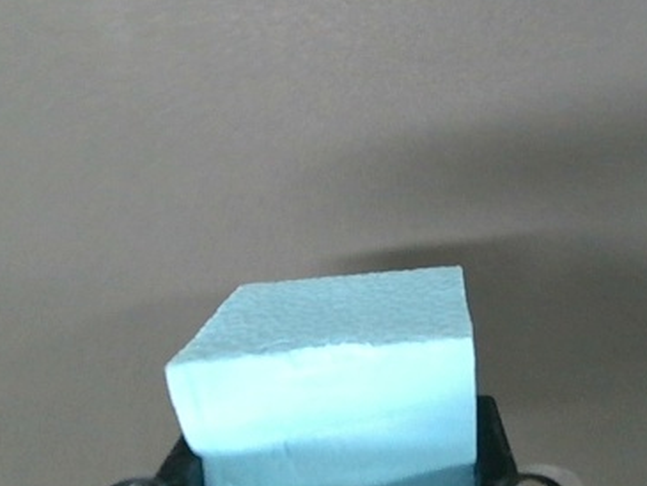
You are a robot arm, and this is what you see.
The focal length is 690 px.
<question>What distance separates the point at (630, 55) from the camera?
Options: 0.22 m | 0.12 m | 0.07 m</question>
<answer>0.22 m</answer>
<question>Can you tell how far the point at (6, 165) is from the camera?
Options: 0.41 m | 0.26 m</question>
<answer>0.26 m</answer>
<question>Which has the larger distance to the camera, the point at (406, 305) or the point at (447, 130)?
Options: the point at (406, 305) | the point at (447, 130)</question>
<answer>the point at (447, 130)</answer>
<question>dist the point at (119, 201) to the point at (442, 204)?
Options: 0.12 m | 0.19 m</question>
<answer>0.12 m</answer>
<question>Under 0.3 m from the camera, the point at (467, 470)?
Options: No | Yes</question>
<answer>Yes</answer>
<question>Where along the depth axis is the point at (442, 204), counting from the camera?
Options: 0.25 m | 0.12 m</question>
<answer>0.25 m</answer>
